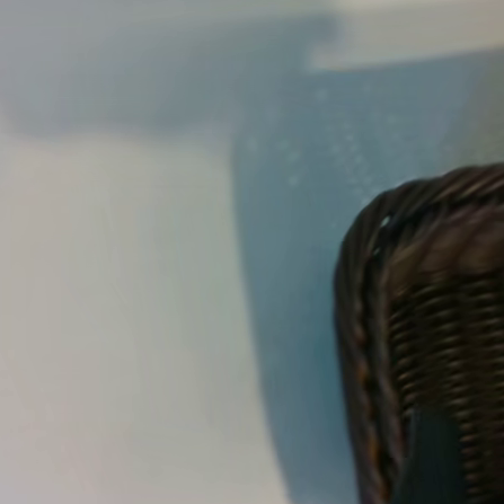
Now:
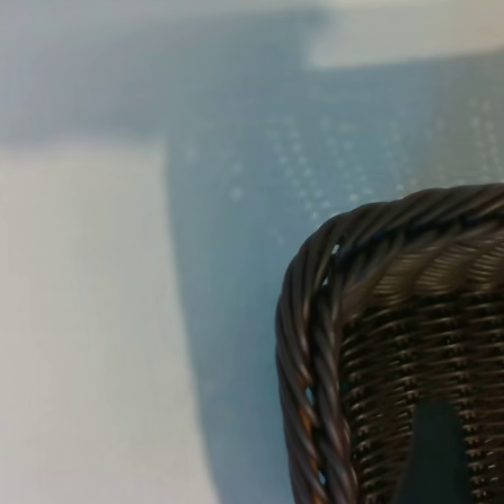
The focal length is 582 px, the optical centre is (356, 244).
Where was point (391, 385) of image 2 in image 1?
[436, 356]
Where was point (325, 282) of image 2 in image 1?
[376, 251]
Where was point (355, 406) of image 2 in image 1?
[402, 376]
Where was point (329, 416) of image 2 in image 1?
[381, 370]
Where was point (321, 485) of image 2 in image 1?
[374, 430]
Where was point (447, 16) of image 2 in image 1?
[484, 12]
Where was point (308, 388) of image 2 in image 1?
[362, 345]
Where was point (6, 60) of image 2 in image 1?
[92, 64]
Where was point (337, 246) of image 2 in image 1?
[387, 217]
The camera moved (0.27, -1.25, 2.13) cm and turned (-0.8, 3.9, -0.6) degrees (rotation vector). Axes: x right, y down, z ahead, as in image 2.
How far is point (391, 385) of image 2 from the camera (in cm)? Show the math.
Same point in image 1: (436, 356)
Lens distortion: small
With the camera's turn undone = (436, 356) rotated by (0.8, -3.9, 0.6) degrees = (395, 347)
Shift in y = 347 - 385 = -38 px
Pixels from centre = 347 - 244 = 103 px
Depth = (focal length * move down - pixels from centre * move ahead) / shift = (582 * (-1.25) - 103 * 2.13) / (-38) = (-727.5 - 219.39) / (-38) = -946.89 / (-38) = 24.9 cm
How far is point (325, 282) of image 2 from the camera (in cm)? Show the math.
Same point in image 1: (376, 251)
Lens distortion: small
With the camera's turn undone = (376, 251) rotated by (0.8, -3.9, 0.6) degrees = (336, 243)
Shift in y = 243 - 282 = -39 px
Pixels from centre = 243 - 244 = -1 px
Depth = (focal length * move down - pixels from centre * move ahead) / shift = (582 * (-1.25) - (-1) * 2.13) / (-39) = (-727.5 - (-2.13)) / (-39) = -725.37 / (-39) = 18.6 cm
